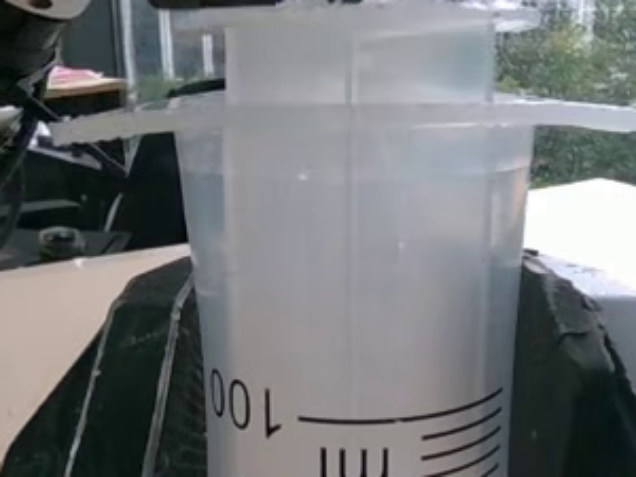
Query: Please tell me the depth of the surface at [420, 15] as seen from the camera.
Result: roughly 73mm
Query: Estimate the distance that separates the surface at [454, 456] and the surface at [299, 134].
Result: roughly 34mm
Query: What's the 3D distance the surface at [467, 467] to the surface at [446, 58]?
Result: roughly 39mm
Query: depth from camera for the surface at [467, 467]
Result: roughly 82mm
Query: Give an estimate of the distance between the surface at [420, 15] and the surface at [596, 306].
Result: roughly 32mm
